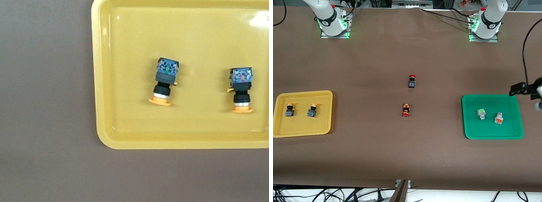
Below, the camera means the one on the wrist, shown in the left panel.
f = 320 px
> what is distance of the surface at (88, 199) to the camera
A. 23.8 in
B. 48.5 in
A
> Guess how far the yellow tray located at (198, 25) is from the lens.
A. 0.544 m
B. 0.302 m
A
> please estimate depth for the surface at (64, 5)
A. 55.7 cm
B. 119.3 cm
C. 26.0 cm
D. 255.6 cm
A
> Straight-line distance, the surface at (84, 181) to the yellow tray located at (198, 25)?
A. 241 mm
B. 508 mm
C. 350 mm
C
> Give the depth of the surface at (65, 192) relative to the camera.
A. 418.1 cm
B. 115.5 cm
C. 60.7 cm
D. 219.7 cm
C
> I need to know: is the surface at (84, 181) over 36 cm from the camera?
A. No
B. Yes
B
